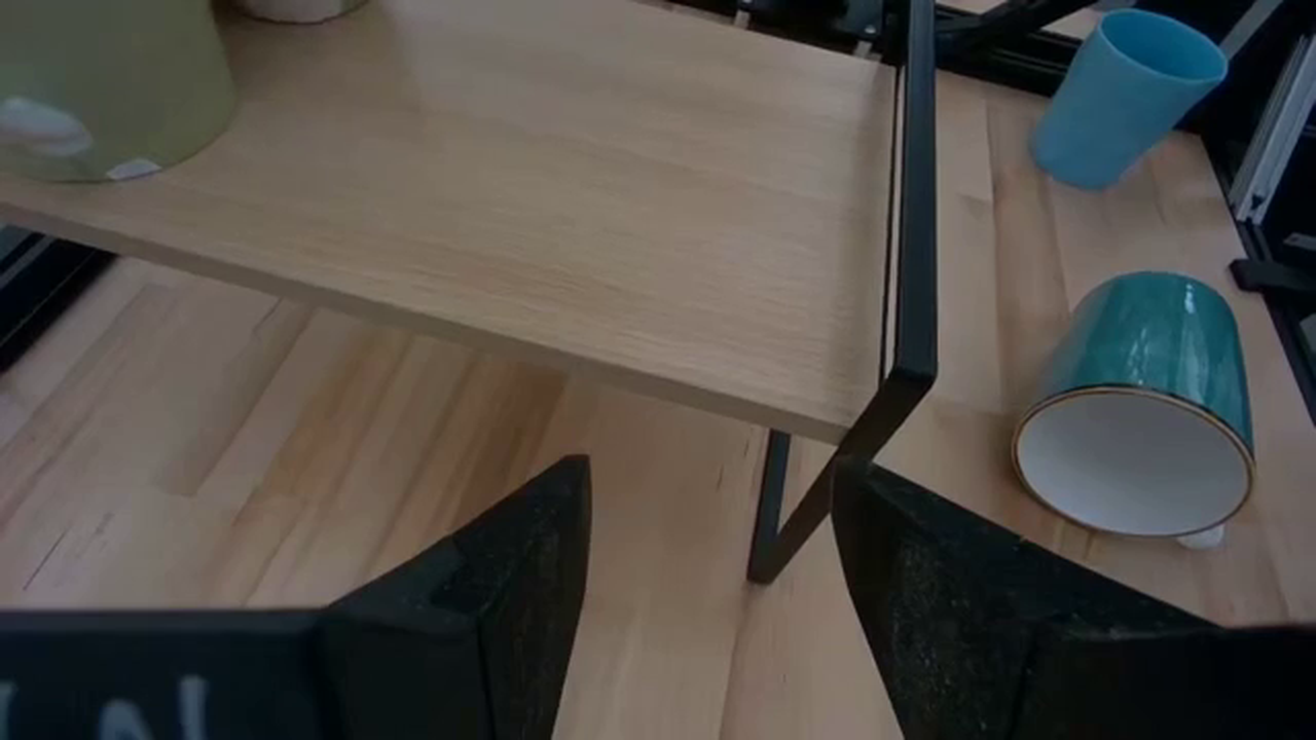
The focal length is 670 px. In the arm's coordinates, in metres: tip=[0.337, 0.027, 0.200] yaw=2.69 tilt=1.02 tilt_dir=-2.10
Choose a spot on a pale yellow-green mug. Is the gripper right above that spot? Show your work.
Pale yellow-green mug: pixel (116, 83)
Spot straight below the gripper: (627, 732)
Offset right in the picture ≈ -0.165 m
Offset up in the picture ≈ 0.129 m
Picture right, in the arm's axes = (cos(yaw), sin(yaw)) = (cos(2.69), sin(2.69)) = (-0.900, 0.436)
Picture up, in the arm's axes = (-sin(yaw), cos(yaw)) = (-0.436, -0.900)
Move = offset right × picture right + offset up × picture up = -0.165 × (-0.900, 0.436) + 0.129 × (-0.436, -0.900) = (0.092, -0.188) m
Goal = tip + move = (0.337, 0.027) + (0.092, -0.188) = (0.429, -0.161) m
Distance to move = √(0.092² + (-0.188)²) = 0.209 m
Lined up (within 0.02 m)? 0.209 ≥ 0.02, so no
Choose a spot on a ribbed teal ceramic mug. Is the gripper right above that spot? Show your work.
Ribbed teal ceramic mug: pixel (1136, 428)
Spot straight below the gripper: (627, 732)
Offset right in the picture ≈ 0.228 m
Offset up in the picture ≈ 0.117 m
Picture right, in the arm's axes = (cos(yaw), sin(yaw)) = (cos(2.69), sin(2.69)) = (-0.900, 0.436)
Picture up, in the arm's axes = (-sin(yaw), cos(yaw)) = (-0.436, -0.900)
Move = offset right × picture right + offset up × picture up = 0.228 × (-0.900, 0.436) + 0.117 × (-0.436, -0.900) = (-0.256, -0.006) m
Goal = tip + move = (0.337, 0.027) + (-0.256, -0.006) = (0.081, 0.021) m
Distance to move = √((-0.256)² + (-0.006)²) = 0.256 m
Lined up (within 0.02 m)? 0.256 ≥ 0.02, so no
